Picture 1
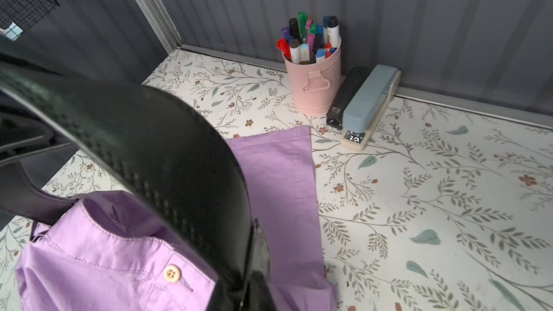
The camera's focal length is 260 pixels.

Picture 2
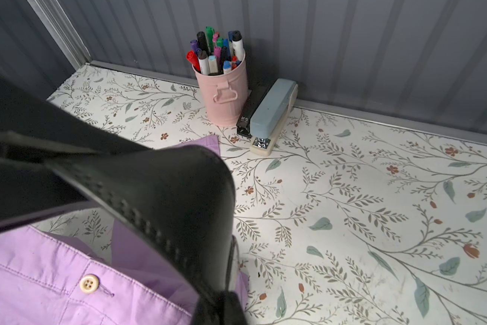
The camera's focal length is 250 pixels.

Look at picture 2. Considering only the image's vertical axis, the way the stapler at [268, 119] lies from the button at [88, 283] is up.
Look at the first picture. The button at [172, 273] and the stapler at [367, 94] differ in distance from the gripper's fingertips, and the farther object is the stapler.
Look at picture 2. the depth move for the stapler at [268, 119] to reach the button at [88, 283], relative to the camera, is closer
